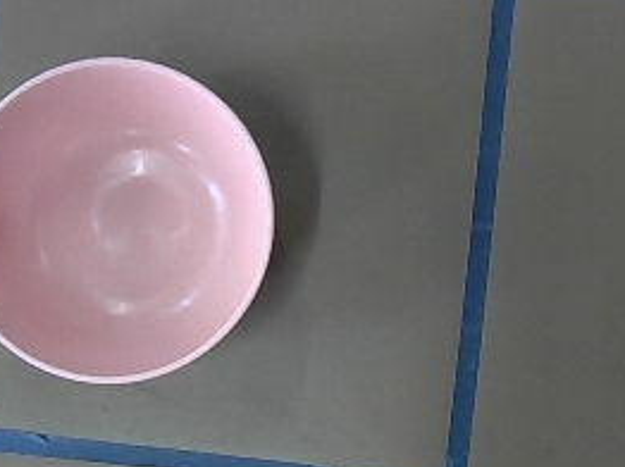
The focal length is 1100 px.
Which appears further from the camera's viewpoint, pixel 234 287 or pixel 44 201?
pixel 44 201

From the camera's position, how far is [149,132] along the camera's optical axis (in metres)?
0.50

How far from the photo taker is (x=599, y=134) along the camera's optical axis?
1.641 feet

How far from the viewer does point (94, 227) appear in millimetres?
506

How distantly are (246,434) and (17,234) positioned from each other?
13.6 cm

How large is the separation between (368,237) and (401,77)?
0.07 metres

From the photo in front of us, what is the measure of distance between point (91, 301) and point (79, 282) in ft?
0.03

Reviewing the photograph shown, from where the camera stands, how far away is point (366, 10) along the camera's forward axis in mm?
513

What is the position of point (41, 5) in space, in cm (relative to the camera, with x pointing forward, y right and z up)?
(52.5, -12.6, 10.6)

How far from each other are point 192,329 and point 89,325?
4.9cm

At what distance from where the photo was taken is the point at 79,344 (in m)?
0.48

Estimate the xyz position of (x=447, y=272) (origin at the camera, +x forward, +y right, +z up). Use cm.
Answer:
(50.1, 6.2, -1.8)

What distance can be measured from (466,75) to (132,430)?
22.4 centimetres

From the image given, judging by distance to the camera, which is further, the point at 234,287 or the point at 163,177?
the point at 163,177

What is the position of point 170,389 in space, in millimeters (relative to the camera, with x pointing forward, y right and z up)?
(507, -65, -72)

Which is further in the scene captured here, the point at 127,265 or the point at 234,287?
the point at 127,265

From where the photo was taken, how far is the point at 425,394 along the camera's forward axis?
1.632 feet

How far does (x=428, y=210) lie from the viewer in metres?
0.50

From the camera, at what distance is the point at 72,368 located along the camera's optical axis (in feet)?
1.51

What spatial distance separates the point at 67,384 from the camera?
20.10 inches

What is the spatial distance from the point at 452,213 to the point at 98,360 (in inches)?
6.69
